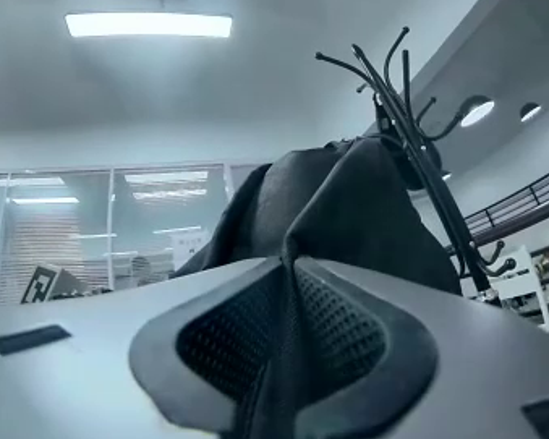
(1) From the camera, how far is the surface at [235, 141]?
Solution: 2.56 m
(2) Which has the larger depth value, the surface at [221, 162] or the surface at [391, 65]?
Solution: the surface at [221, 162]
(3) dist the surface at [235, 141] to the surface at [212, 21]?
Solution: 1.34 m
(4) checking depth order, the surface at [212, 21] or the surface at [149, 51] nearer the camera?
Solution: the surface at [212, 21]
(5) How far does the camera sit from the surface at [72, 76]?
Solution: 1.87 m
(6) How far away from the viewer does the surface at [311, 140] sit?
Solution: 2.87 m
